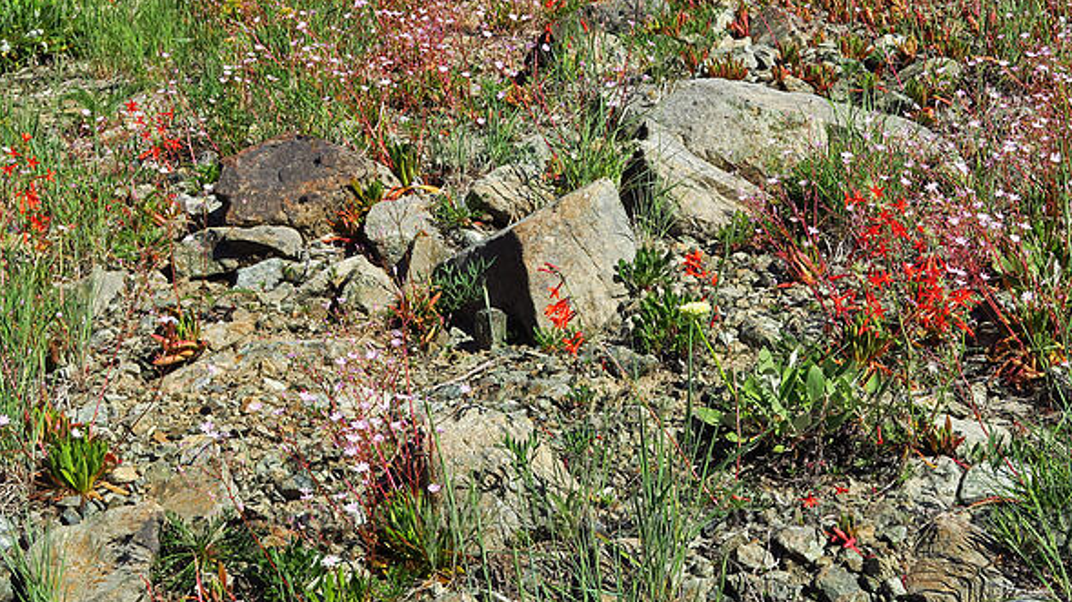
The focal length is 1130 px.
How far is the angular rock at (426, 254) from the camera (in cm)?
431.6
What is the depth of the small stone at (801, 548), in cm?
309.6
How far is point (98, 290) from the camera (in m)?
4.090
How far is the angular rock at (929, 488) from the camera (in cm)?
327.9
